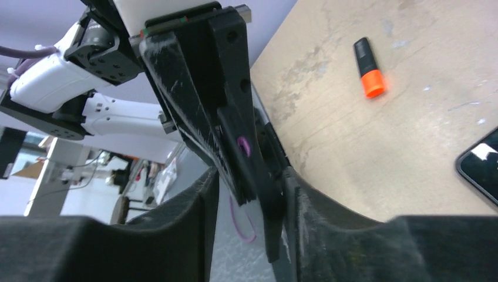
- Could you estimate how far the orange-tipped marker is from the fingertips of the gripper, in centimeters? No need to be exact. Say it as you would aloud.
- twenty-nine centimetres
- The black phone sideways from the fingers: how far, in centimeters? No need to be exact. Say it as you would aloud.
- right: twenty-two centimetres
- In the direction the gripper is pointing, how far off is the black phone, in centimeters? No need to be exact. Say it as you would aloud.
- six centimetres
